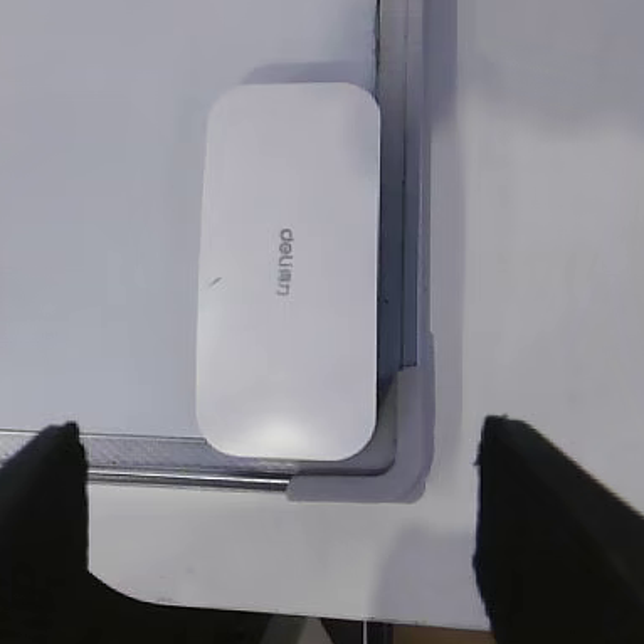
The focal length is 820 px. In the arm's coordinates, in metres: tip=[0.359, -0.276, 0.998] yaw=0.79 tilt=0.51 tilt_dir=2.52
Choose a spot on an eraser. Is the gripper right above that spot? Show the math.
Eraser: at (290, 264)
Spot straight below the gripper: (312, 413)
Gap right in the image ≈ -0.006 m
Gap up in the image ≈ 0.050 m
Image right, in the arm's axes = (cos(yaw), sin(yaw)) = (cos(0.79), sin(0.79)) = (0.704, 0.710)
Image up, in the arm's axes = (-sin(yaw), cos(yaw)) = (-0.710, 0.704)
Move = gap right × image right + gap up × image up = -0.006 × (0.704, 0.710) + 0.050 × (-0.710, 0.704) = (-0.040, 0.031) m
Target = tip + move = (0.359, -0.276) + (-0.040, 0.031) = (0.319, -0.245) m
Distance to move = √((-0.040)² + 0.031²) = 0.051 m
Lined up (within 0.02 m)? 0.051 ≥ 0.02, so no
